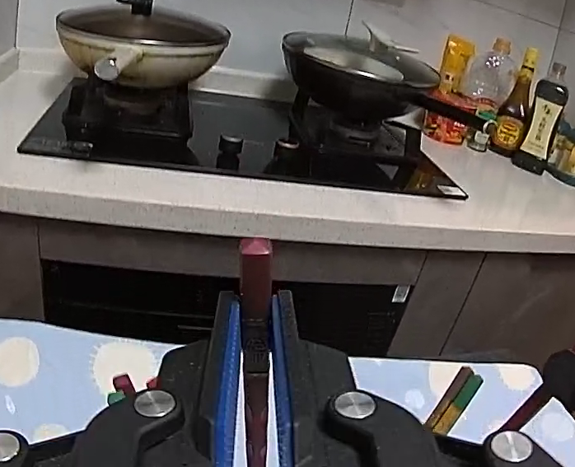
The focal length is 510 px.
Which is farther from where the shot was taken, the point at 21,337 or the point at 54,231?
the point at 54,231

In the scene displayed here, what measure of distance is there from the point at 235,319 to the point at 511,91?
1250mm

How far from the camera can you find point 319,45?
2.925 feet

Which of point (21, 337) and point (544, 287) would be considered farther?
point (544, 287)

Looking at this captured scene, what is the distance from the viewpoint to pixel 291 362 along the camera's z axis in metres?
0.094

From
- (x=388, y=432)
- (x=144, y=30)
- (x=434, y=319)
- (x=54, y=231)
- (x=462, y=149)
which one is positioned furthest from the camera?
(x=462, y=149)

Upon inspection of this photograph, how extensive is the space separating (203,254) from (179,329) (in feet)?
0.491

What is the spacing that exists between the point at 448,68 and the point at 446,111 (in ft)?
1.797

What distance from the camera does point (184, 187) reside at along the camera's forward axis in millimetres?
699

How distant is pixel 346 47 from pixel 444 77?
432 millimetres

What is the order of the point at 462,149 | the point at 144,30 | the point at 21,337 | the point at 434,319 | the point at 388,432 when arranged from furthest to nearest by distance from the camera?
the point at 462,149 > the point at 434,319 > the point at 144,30 > the point at 21,337 > the point at 388,432

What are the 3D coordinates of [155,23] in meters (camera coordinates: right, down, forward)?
(-0.222, -0.352, 0.781)

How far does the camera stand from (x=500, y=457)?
6.8 cm

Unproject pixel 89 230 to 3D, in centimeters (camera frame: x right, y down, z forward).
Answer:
(-26.8, 0.0, 65.3)

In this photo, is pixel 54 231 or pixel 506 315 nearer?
pixel 54 231

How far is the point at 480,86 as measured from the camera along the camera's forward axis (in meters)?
1.217

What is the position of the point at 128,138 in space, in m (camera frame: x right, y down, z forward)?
(-0.262, -0.153, 0.794)

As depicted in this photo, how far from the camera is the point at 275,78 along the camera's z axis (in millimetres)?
1168

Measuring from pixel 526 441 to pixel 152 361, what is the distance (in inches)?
16.86

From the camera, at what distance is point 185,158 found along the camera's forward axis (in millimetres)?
771

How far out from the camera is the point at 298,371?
0.303ft

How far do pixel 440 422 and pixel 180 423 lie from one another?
0.221 meters

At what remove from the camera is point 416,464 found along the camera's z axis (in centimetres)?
6.9
